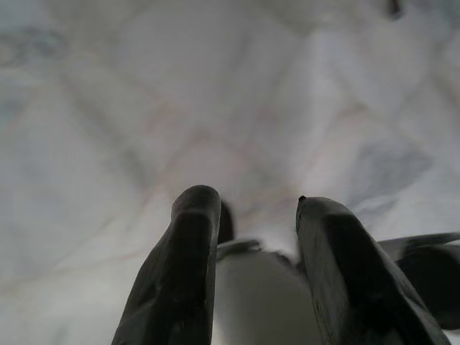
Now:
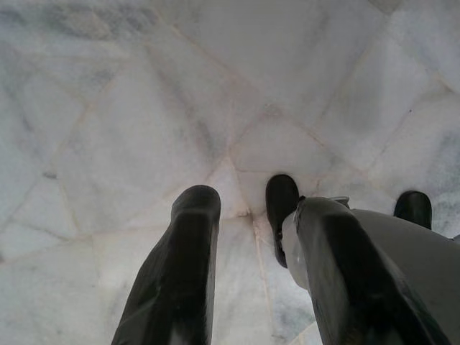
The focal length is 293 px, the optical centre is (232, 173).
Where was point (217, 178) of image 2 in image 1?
[151, 208]
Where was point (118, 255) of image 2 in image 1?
[48, 302]
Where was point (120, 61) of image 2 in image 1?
[31, 90]
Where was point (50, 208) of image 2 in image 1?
out of view
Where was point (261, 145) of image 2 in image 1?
[195, 170]
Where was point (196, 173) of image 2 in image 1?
[129, 204]
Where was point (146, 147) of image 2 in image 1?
[70, 182]
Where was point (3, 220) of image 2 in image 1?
out of view
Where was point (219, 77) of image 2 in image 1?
[145, 103]
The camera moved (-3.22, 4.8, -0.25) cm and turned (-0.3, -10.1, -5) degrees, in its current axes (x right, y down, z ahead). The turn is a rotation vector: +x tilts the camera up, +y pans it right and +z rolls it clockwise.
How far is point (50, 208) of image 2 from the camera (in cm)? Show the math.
Match in image 1: out of view, so can't triangulate
Estimated depth ≈ 67.7 cm
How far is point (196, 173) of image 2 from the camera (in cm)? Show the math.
Match in image 1: (129, 204)
Lens distortion: small
With the camera's turn undone = (129, 204) rotated by (0.3, 10.1, 5) degrees = (182, 195)
Parallax in y = 195 - 173 = 22 px
Pixels from centre = 195 - 173 = 22 px
Depth = (focal length × move down - pixels from centre × move ahead) / parallax = (293 × 4.8 - 22 × (-0.25)) / 22 = (1406.4 - (-5.5)) / 22 = 1411.9 / 22 = 64.2 cm
